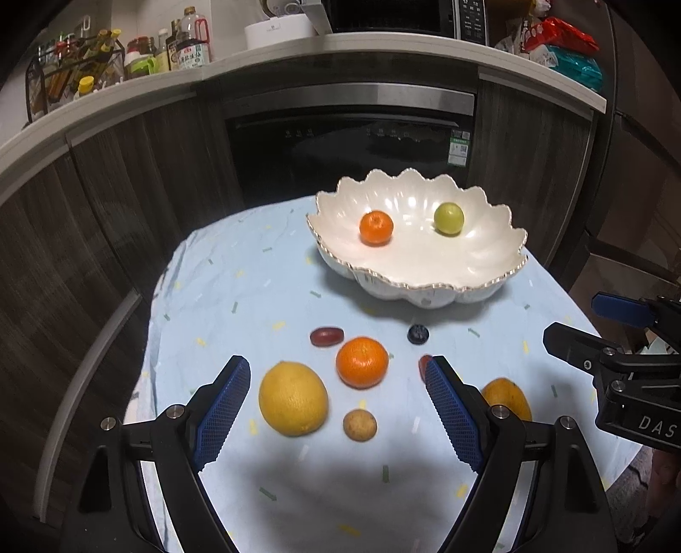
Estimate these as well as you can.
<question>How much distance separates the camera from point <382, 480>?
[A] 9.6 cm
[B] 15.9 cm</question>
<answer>B</answer>
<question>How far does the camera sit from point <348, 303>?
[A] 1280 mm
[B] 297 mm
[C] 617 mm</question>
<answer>B</answer>
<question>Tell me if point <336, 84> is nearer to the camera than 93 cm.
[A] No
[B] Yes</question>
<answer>B</answer>
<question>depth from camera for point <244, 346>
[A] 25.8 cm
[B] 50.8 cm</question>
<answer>A</answer>
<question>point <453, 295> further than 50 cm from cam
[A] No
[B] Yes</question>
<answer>A</answer>
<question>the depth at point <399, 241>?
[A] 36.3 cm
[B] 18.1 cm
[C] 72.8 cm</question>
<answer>A</answer>
